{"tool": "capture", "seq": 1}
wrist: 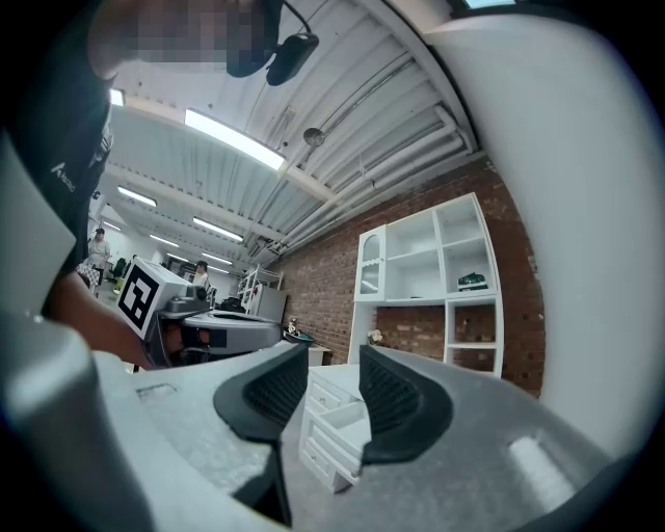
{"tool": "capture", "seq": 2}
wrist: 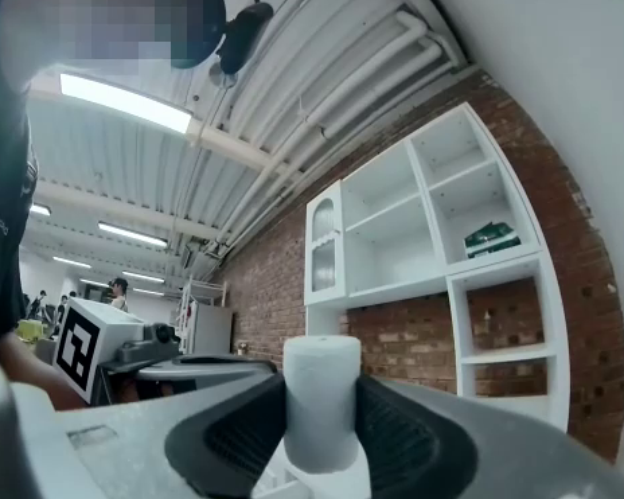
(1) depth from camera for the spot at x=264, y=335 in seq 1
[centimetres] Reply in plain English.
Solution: The distance between the camera and the spot at x=264, y=335 in seq 1 comes out to 15 centimetres.
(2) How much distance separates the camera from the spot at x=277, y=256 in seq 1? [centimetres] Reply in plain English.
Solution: The distance between the camera and the spot at x=277, y=256 in seq 1 comes out to 463 centimetres.
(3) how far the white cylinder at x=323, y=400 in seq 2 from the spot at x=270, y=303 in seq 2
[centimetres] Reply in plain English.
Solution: The distance from the white cylinder at x=323, y=400 in seq 2 to the spot at x=270, y=303 in seq 2 is 218 centimetres.
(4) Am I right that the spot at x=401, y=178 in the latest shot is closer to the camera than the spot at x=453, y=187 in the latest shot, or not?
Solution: No.
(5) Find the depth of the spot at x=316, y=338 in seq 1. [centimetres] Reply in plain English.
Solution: The distance from the camera to the spot at x=316, y=338 in seq 1 is 215 centimetres.
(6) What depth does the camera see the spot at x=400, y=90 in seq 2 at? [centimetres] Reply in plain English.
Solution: The spot at x=400, y=90 in seq 2 appears at a camera distance of 115 centimetres.
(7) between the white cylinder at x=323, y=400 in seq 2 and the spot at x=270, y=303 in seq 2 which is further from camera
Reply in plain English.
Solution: Between the spot at x=270, y=303 in seq 2 and the white cylinder at x=323, y=400 in seq 2, the one that lies farther from the camera is the spot at x=270, y=303 in seq 2.
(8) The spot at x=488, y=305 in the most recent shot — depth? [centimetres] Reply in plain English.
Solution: Seen from the camera, the spot at x=488, y=305 in the most recent shot lies at a depth of 65 centimetres.
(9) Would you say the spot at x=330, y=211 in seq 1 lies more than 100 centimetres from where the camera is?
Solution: Yes.
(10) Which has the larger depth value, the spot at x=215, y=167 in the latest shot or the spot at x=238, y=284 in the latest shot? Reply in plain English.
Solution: Between the spot at x=215, y=167 in the latest shot and the spot at x=238, y=284 in the latest shot, the more distant from the lens is the spot at x=238, y=284 in the latest shot.
